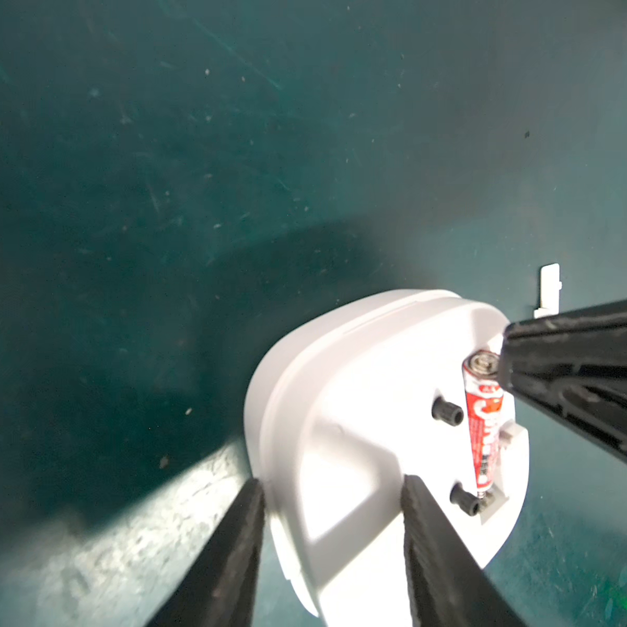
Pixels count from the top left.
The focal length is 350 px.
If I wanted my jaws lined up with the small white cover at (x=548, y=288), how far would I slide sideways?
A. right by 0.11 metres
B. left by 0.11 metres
A. right by 0.11 metres
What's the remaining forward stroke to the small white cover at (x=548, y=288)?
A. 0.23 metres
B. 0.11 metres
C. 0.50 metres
B. 0.11 metres
